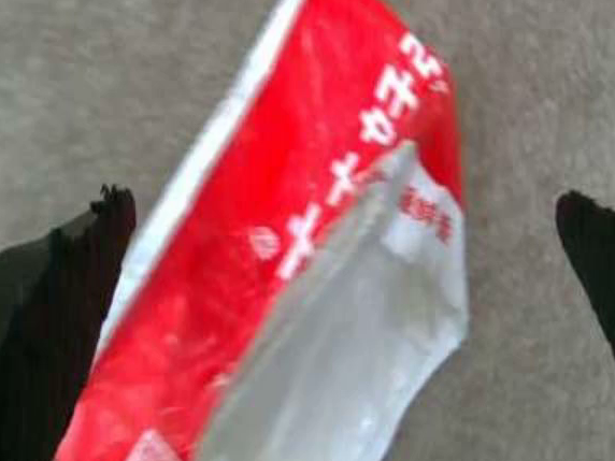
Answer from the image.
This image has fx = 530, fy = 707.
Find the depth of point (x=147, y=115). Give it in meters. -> It's 0.181 m away.
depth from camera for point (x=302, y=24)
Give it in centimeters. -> Its depth is about 17.1 cm.
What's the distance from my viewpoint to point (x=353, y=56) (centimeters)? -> Looks like 16.9 cm.
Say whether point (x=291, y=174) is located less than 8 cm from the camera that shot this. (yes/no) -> no
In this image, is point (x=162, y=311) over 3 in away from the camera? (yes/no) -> yes
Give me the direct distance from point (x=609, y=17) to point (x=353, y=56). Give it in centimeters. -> Best guess: 9.3 cm.
